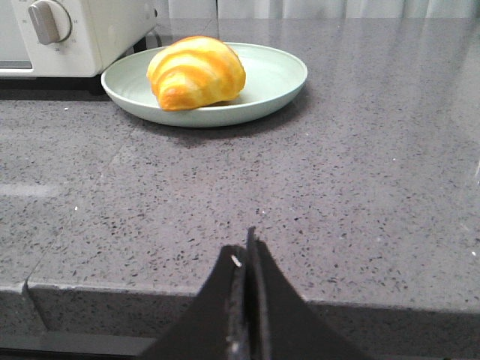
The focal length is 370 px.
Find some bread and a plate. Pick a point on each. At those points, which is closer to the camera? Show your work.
Bread: at (197, 73), depth ≈ 27.8 cm
Plate: at (275, 73), depth ≈ 40.1 cm
Depths: 27.8 < 40.1
Closer: bread
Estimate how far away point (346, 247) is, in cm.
19.6
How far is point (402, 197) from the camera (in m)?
0.231
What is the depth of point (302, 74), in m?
0.355
